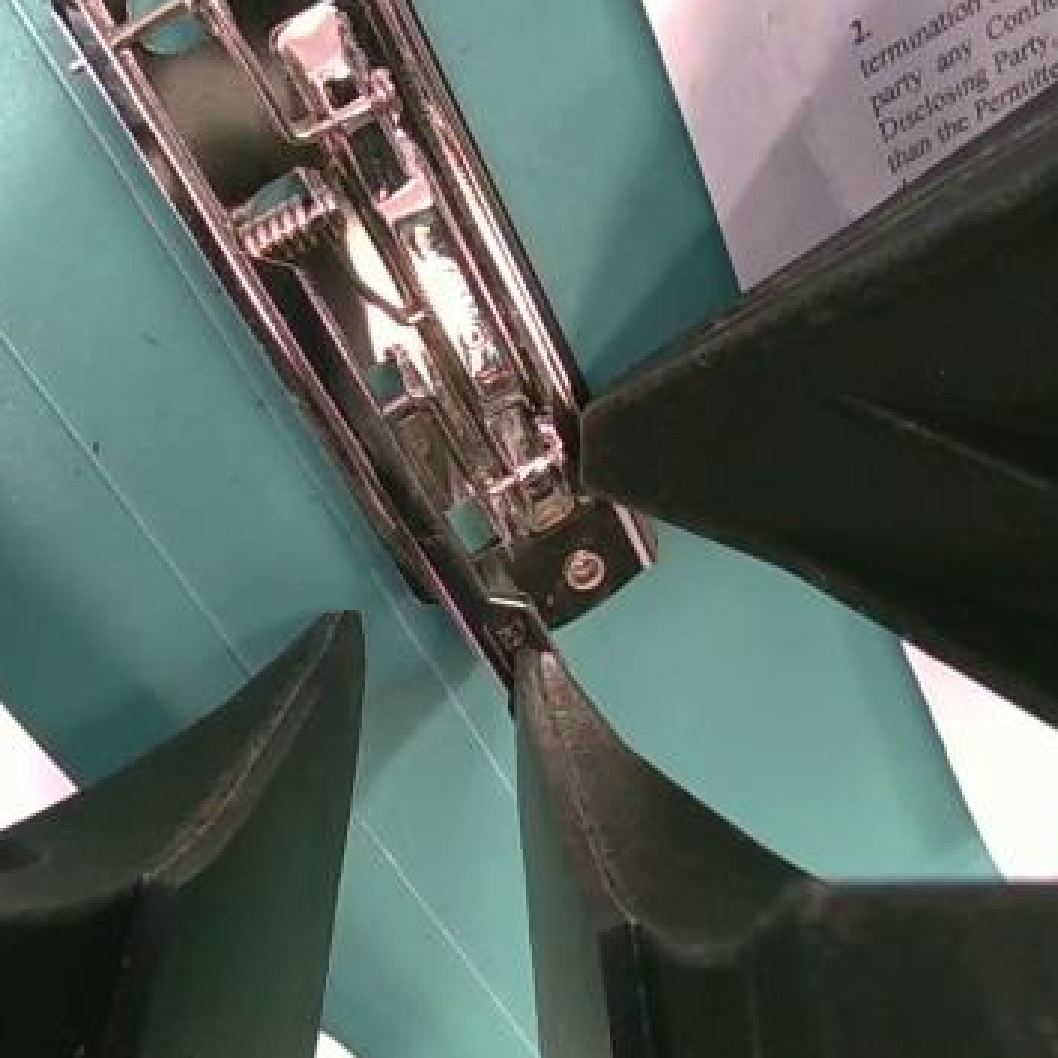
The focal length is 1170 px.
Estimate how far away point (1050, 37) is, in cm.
14.7
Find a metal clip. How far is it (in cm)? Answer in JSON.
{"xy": [249, 37], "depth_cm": 12.0}
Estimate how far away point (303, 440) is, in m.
0.142
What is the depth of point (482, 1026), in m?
0.191
